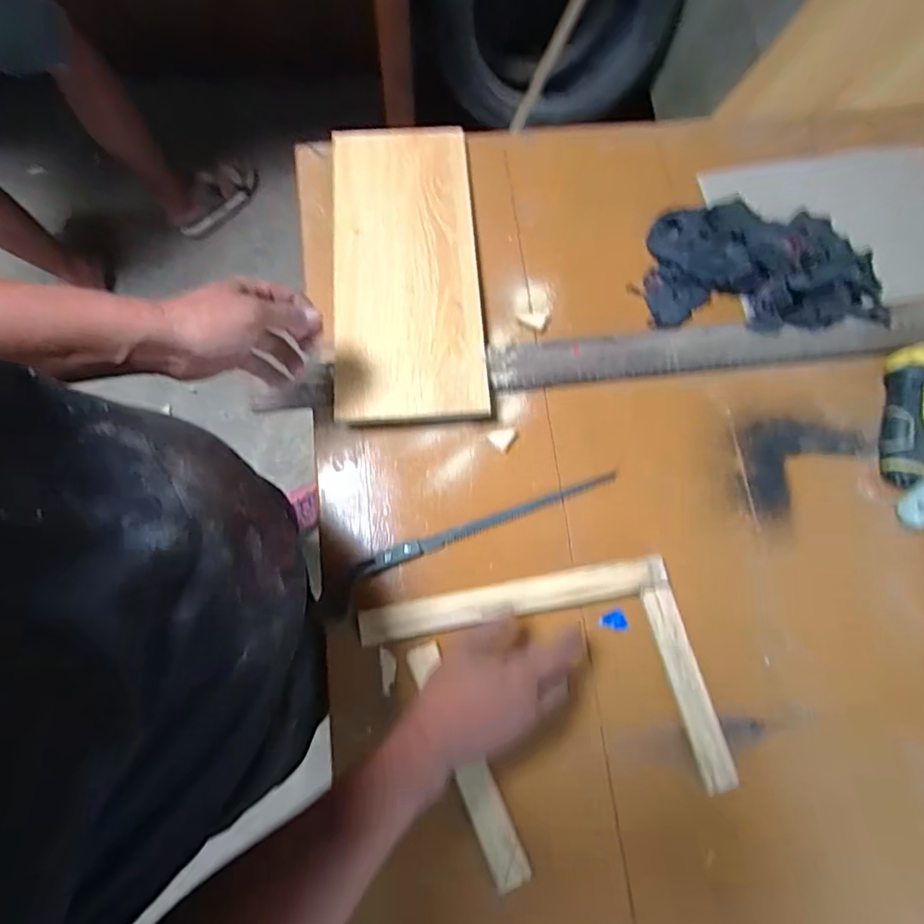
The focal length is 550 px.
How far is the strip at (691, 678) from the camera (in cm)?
51.1
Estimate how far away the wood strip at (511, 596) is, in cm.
52.6
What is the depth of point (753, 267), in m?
0.572
